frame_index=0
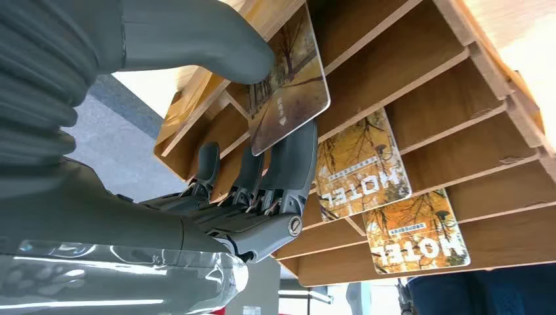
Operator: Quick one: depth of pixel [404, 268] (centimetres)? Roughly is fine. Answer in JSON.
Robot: {"value_cm": 20}
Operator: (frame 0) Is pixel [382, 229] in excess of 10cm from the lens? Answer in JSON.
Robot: {"value": true}
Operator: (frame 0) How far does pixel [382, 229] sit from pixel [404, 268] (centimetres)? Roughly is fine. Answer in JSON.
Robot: {"value_cm": 3}
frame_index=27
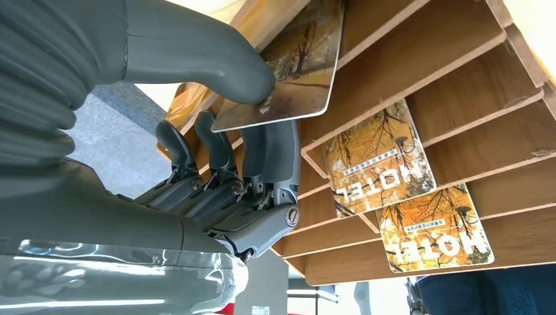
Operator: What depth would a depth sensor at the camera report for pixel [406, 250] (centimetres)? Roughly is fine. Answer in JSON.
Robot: {"value_cm": 20}
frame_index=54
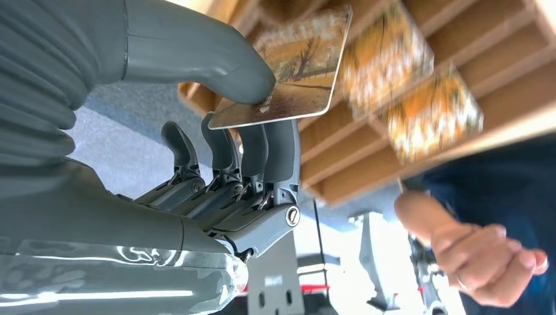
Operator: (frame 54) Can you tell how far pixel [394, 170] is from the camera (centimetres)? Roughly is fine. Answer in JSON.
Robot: {"value_cm": 23}
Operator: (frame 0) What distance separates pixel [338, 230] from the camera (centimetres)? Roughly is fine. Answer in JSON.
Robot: {"value_cm": 24}
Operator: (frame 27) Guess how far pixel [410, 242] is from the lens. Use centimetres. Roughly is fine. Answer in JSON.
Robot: {"value_cm": 19}
